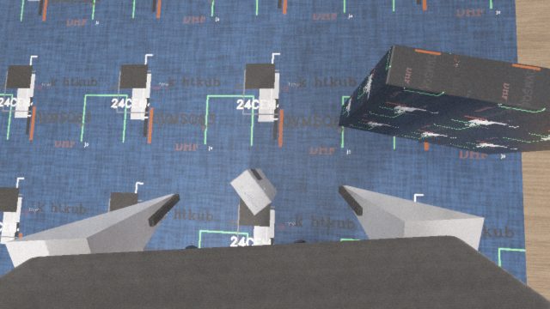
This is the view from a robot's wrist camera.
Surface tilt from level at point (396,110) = 90 degrees
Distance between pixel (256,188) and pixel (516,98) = 17.5 centimeters
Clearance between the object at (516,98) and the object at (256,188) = 10.7 centimeters
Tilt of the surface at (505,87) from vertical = 90 degrees
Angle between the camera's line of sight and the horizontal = 84 degrees
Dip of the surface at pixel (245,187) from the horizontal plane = 0 degrees
